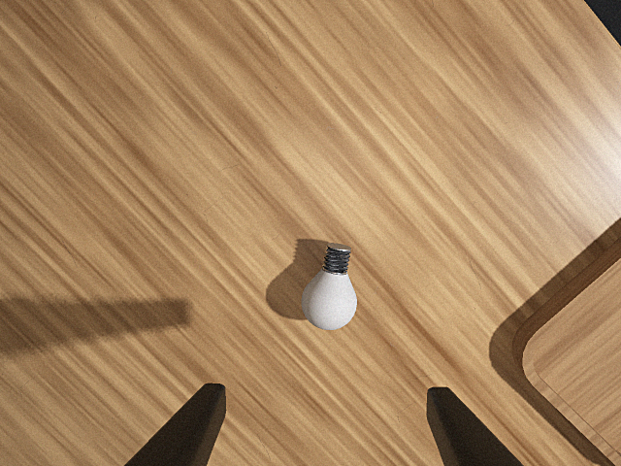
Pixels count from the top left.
- Would you say the spot at pixel (120, 79) lies more than 60 centimetres from where the camera is? Yes or no?
- No
- I need to know if the bulb at (331, 291) is closer than 60 centimetres to the camera. Yes or no?
- Yes
- The spot at pixel (10, 356) is how far from the bulb at (331, 291)? A rough figure will do.
- Straight line: 21 centimetres.
- Range to the spot at pixel (10, 356)? A rough figure will do.
- The camera is 30 centimetres from the spot at pixel (10, 356).
- Checking: how far is the spot at pixel (281, 443) from my camera right now? A rough figure will do.
- The camera is 30 centimetres from the spot at pixel (281, 443).
- How far is the spot at pixel (39, 88) from me, looking through this camera? A rough figure will do.
- Close to 27 centimetres.
